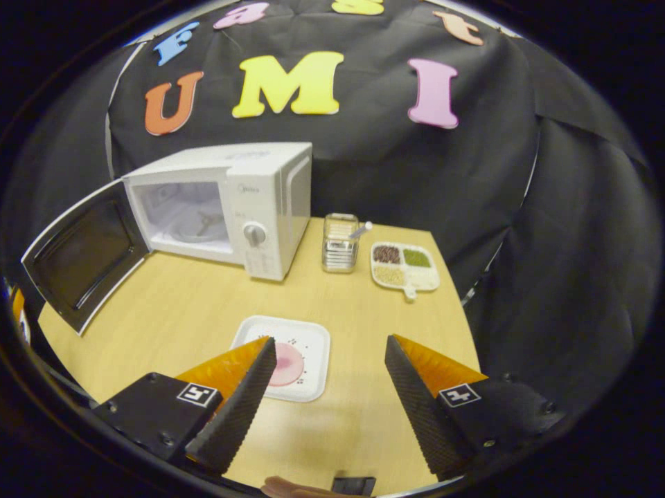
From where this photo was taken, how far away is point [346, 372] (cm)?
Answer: 29 centimetres
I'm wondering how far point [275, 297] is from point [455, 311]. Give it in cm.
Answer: 37 centimetres
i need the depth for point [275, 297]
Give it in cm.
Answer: 41 centimetres
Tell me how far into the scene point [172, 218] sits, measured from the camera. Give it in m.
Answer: 0.54 metres
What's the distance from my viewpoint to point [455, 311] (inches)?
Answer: 16 inches
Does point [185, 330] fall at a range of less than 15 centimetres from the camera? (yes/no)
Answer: no
